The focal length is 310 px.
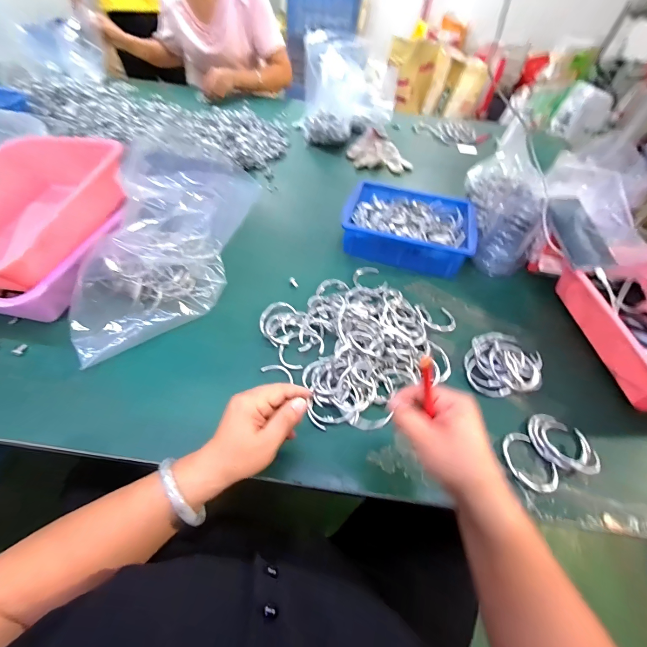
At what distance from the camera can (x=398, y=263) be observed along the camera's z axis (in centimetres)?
58.3

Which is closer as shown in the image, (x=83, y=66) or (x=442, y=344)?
(x=442, y=344)

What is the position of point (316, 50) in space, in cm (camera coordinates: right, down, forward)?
(-1.9, -72.8, 83.1)

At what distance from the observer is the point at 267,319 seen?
0.499 meters

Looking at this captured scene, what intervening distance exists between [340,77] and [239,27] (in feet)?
1.735

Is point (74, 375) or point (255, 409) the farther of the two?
point (74, 375)

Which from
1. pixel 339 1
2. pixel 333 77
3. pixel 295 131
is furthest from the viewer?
pixel 339 1

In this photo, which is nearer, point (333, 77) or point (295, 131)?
point (333, 77)

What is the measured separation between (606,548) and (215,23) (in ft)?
6.798

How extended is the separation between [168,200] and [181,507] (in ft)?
1.078

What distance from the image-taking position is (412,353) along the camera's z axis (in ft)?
1.453

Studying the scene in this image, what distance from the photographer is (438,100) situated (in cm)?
198.7

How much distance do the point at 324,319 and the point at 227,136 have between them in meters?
0.642

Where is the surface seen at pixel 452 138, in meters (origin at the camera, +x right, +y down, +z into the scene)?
(0.399, -0.571, 0.962)

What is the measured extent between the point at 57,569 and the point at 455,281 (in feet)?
2.146

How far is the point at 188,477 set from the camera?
0.917 feet

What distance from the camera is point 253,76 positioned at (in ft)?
3.511

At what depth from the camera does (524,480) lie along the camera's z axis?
0.378 metres

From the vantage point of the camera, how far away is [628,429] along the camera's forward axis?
1.483ft

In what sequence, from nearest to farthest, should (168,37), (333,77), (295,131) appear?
(333,77)
(295,131)
(168,37)

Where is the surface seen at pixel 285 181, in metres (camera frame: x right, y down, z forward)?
(-0.098, -0.360, 0.792)

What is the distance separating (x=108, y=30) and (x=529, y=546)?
5.555 feet

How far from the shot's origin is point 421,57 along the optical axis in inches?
78.84
